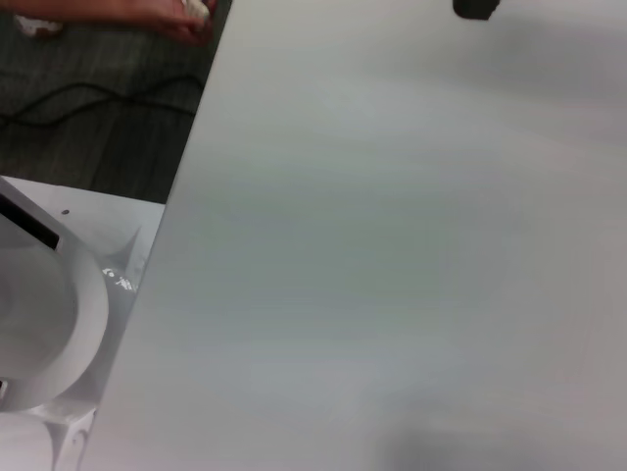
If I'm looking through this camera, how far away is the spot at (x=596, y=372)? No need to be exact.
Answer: Roughly 8 inches.
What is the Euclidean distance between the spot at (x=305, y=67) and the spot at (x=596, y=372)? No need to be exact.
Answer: Best guess: 7 inches.
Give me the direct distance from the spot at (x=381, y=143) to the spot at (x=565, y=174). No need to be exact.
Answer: Straight line: 3 inches.
